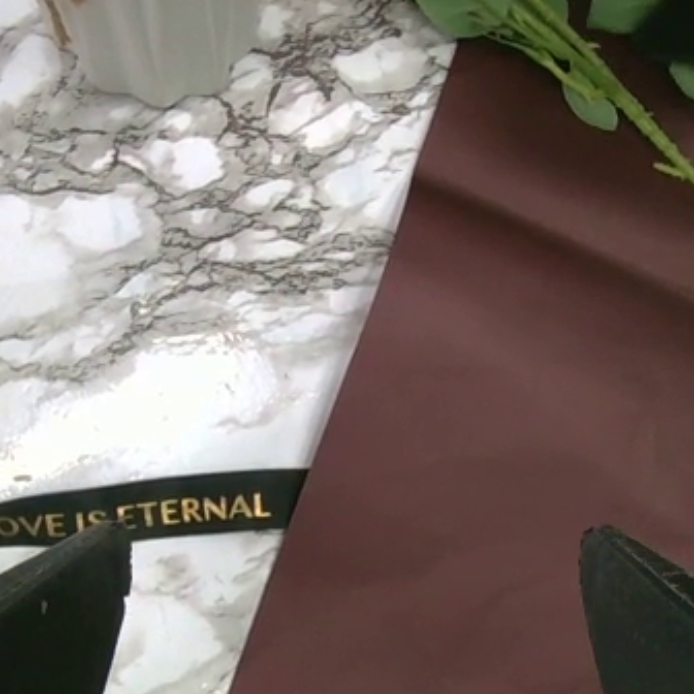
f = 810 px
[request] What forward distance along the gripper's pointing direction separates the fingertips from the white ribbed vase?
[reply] 7.3 inches
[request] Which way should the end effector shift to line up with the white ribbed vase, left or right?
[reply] left
